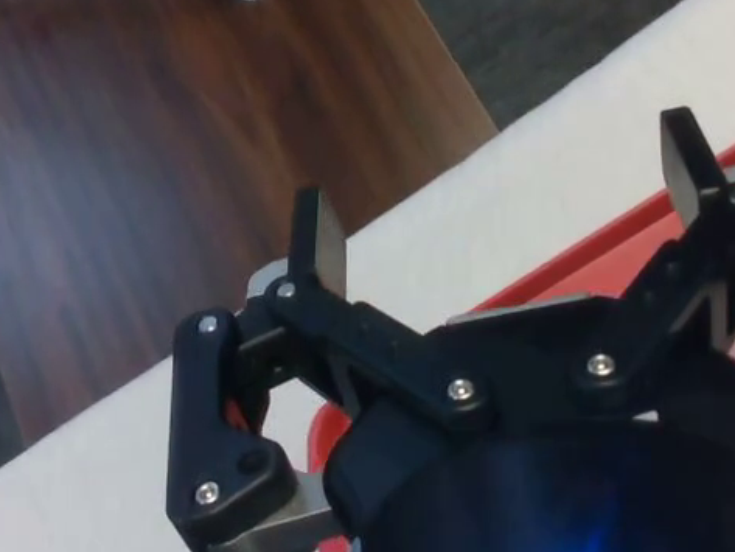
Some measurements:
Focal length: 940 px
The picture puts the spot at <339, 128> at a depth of 645mm.
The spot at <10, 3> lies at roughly 770mm from the camera.
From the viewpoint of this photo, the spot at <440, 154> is 612mm away.
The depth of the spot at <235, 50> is 685mm.
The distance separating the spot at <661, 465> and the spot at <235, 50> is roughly 611mm.
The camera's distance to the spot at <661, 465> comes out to 117mm.
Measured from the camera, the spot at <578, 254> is 527mm away.
